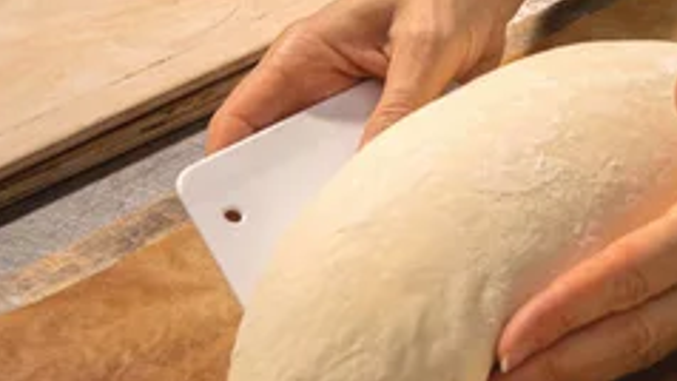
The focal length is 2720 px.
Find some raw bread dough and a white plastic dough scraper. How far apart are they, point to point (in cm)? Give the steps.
Raw bread dough: pixel (445, 271), depth: about 91.0 cm
White plastic dough scraper: pixel (271, 183), depth: about 99.7 cm
Difference in the image plane: about 7.6 cm
Depth difference = 99.7 - 91.0 = 8.7 cm
Distance = sqrt(difference in the image plane^2 + depth difference^2) = sqrt(7.6^2 + 8.7^2) = 11.6 cm
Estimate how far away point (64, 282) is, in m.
1.00
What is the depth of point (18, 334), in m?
0.96
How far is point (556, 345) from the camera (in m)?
0.91
